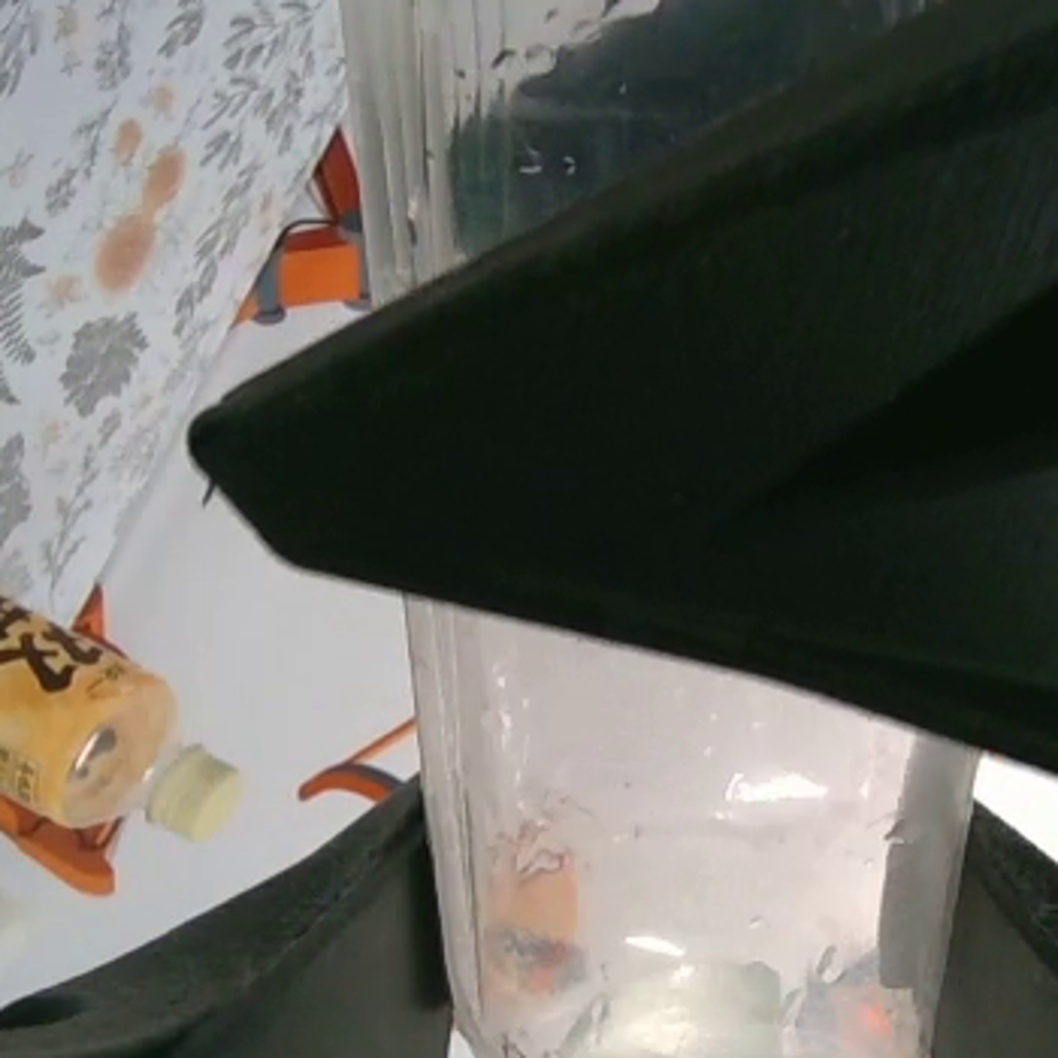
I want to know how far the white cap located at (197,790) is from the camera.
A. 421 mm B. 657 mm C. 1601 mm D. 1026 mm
A. 421 mm
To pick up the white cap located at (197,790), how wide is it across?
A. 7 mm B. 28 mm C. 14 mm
B. 28 mm
